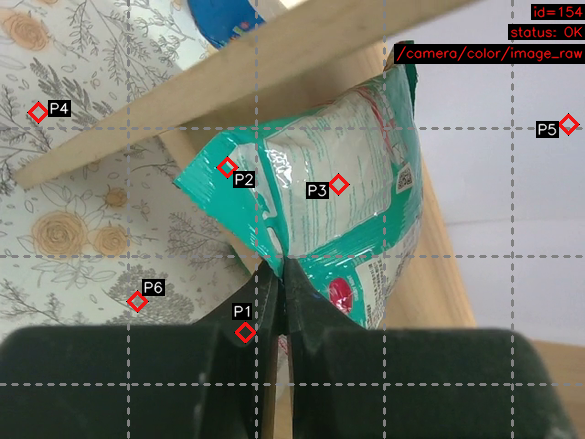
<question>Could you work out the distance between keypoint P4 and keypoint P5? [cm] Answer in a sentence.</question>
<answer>Between keypoint P4 and keypoint P5, the distance is 69.1 cm.</answer>
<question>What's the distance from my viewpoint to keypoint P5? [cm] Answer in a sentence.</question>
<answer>Seen from the camera, keypoint P5 lies at a depth of 54.9 cm.</answer>
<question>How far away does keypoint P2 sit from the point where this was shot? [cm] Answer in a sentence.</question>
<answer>The camera sees keypoint P2 at a depth of 11.8 cm.</answer>
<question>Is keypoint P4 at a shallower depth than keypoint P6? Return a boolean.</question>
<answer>True</answer>
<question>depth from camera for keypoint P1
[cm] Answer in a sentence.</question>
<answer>Relative to the camera, keypoint P1 sits at a depth of 7.3 cm.</answer>
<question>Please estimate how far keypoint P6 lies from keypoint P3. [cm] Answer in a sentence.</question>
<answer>The 3D distance between keypoint P6 and keypoint P3 comes to 25.7 cm.</answer>
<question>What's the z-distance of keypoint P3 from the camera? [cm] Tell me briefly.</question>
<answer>Keypoint P3 is at a depth of 14.9 cm.</answer>
